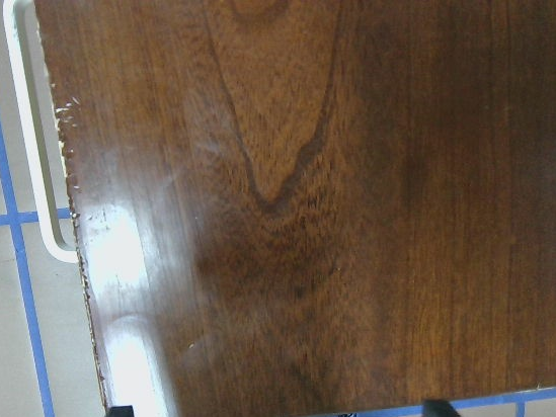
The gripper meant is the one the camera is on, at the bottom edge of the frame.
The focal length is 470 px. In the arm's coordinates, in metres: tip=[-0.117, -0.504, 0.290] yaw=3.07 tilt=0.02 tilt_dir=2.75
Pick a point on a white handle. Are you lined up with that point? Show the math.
White handle: at (59, 248)
Where the gripper would land: (260, 333)
Gap right in the picture ~ -0.122 m
Gap up in the picture ~ 0.041 m
Picture right, in the arm's axes = (cos(yaw), sin(yaw)) = (cos(3.07), sin(3.07)) = (-0.997, 0.072)
Picture up, in the arm's axes = (-sin(yaw), cos(yaw)) = (-0.072, -0.997)
Move = gap right * picture right + gap up * picture up = -0.122 * (-0.997, 0.072) + 0.041 * (-0.072, -0.997) = (0.119, -0.050) m
New position = tip + move = (-0.117, -0.504) + (0.119, -0.050) = (0.002, -0.554) m
Length of the move = sqrt(0.119**2 + (-0.050)**2) = 0.129 m
Lined up (within 0.02 m)? 0.129 >= 0.02, so no
